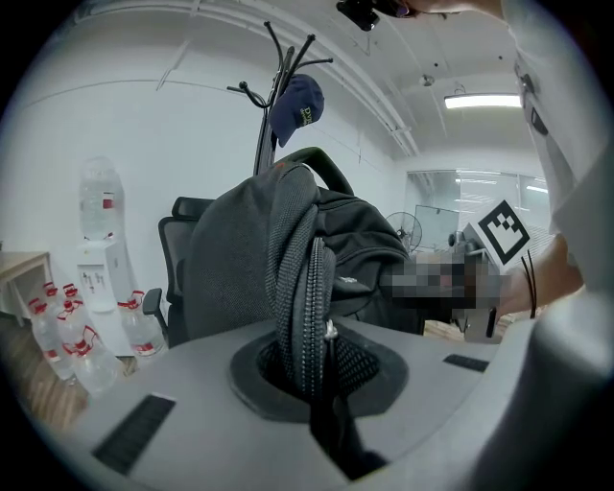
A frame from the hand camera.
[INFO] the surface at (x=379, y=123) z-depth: 216 centimeters.
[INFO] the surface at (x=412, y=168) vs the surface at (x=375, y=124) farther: The surface at (x=412, y=168).
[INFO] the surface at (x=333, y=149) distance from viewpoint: 160 centimeters.
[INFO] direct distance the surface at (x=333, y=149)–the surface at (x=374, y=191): 109 centimeters.
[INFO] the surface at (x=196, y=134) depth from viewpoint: 78 centimeters.
